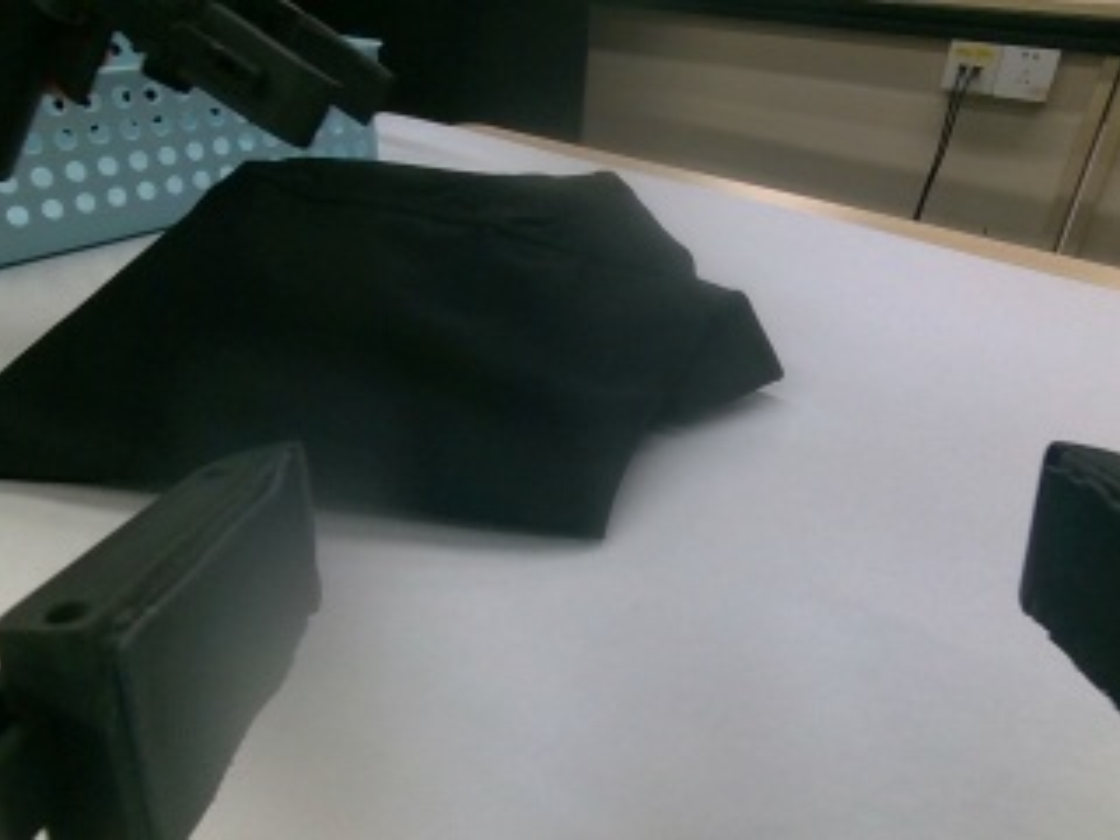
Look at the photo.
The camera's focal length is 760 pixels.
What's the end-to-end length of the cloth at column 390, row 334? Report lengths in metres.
around 0.239 metres

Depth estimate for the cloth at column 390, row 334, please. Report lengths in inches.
around 9.7 inches

